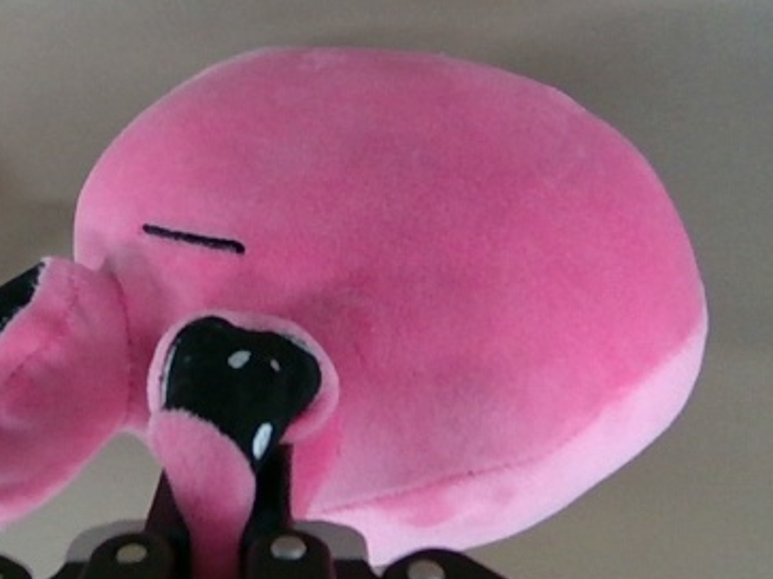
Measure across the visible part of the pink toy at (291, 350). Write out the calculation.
True size ≈ 12.6 cm
Edges: (101, 160), (483, 542)
Size in the image = √((483 − 101)² + (542 − 160)²) = 540 px
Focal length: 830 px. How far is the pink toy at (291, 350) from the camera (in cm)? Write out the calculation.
Distance from the camera = focal length × true size / size in the image = 830 × 12.6 / 540 = 19.4 cm
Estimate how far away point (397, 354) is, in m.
0.177
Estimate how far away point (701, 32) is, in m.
0.349
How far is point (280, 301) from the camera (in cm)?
18.2
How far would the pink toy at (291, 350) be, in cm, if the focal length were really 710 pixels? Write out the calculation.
Distance from the camera = focal length × true size / size in the image = 710 × 12.6 / 540 = 16.6 cm
